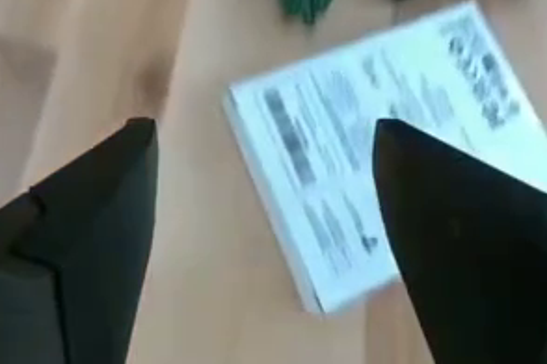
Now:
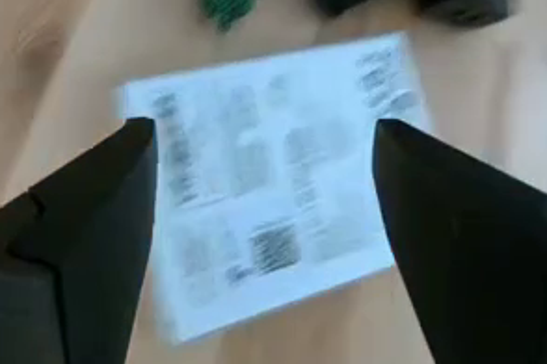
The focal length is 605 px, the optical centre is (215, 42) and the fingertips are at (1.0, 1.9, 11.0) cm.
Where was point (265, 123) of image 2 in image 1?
[364, 103]
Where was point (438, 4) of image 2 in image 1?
out of view
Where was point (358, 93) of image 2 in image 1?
[444, 62]
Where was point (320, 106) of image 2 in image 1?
[412, 79]
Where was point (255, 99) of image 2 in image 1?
[350, 82]
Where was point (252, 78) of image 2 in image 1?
[344, 64]
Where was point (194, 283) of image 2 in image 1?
[331, 255]
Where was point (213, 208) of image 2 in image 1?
[334, 186]
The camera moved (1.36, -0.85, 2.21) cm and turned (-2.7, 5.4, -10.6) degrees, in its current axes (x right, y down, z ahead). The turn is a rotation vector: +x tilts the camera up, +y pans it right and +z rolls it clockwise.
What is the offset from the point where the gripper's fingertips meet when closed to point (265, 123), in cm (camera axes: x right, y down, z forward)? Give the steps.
Match in image 1: (364, 103)
Lens distortion: small
With the camera's turn undone = (364, 103) rotated by (2.7, -5.4, 10.6) degrees = (294, 94)
Parallax in x = 294 - 265 = 29 px
Pixels from centre = 294 - 215 = 79 px
Depth = (focal length · move right - pixels from centre · move ahead) / parallax = (605 · 1.36 - 79 · 2.21) / 29 = (822.8 - 174.59) / 29 = 648.21 / 29 = 22.4 cm
Right of the camera = (x - centre x) · depth / focal length = (265 - 215) · 22.4 / 605 = 1.9 cm
Down from the camera = (y - centre y) · depth / focal length = (123 - 42) · 22.4 / 605 = 3.0 cm
From the fingertips = (right, down, depth) - fingertips = (1.9, 3.0, 22.4) - (1.0, 1.9, 11.0) = (0.9, 1.1, 11.4) cm
Is that point where the fingertips would close? no
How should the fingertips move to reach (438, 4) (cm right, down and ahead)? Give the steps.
Match in image 1: out of view, so can't triangulate
Depth by eye ≈ 25.1 cm
Right of the camera = (x - centre x) · depth / focal length = (438 - 215) · 25.1 / 605 = 9.3 cm
Down from the camera = (y - centre y) · depth / focal length = (4 - 42) · 25.1 / 605 = -1.6 cm
From the fingertips = (right, down, depth) - fingertips = (9.3, -1.6, 25.1) - (1.0, 1.9, 11.0) = (8.3, -3.5, 14.1) cm
Is that point where the fingertips would close? no
